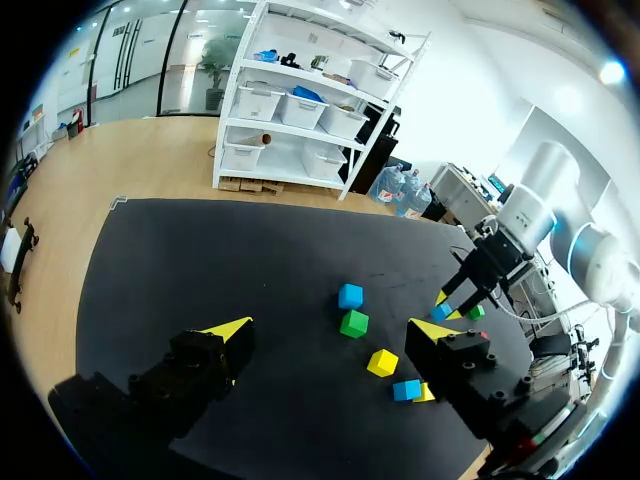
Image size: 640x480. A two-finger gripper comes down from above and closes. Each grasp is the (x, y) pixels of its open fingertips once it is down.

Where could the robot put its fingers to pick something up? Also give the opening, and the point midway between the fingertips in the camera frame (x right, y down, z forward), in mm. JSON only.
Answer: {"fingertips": [[335, 318], [365, 336]], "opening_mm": 56, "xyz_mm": [32, 126, 302]}

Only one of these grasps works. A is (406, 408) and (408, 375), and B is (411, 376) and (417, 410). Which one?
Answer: A

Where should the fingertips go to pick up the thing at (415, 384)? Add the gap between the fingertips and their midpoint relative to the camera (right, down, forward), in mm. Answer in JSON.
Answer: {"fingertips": [[400, 377], [404, 405]], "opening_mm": 49, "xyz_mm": [112, 226, 251]}

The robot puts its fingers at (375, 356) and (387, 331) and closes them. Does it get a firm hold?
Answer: No

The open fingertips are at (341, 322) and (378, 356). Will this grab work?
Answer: No

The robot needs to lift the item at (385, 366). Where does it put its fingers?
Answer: [[360, 358], [396, 372]]

